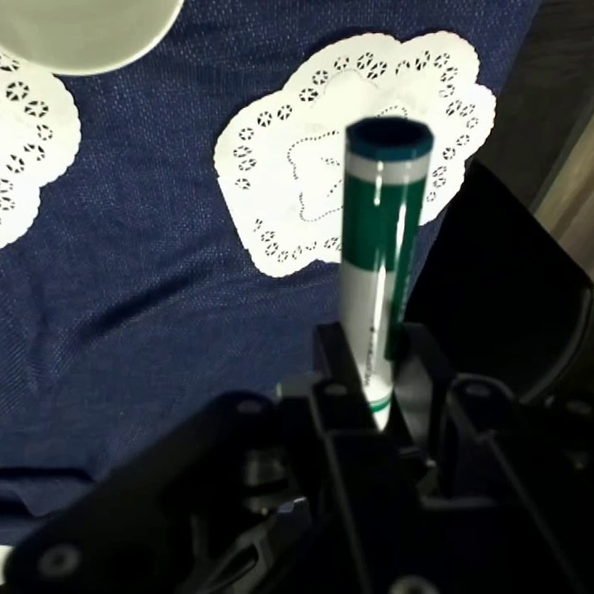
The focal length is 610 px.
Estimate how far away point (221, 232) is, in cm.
51.7
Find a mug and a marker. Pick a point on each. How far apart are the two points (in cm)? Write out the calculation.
Mug: at (77, 35), depth ≈ 29.7 cm
Marker: at (388, 141), depth ≈ 12.7 cm
Difference across the image ≈ 15.1 cm
Depth difference = 29.7 − 12.7 = 17.0 cm
Total distance = √(difference across the image² + depth difference²) = √(15.1² + 17.0²) = 22.7 cm
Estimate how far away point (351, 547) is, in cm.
7.7
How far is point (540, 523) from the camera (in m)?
0.083
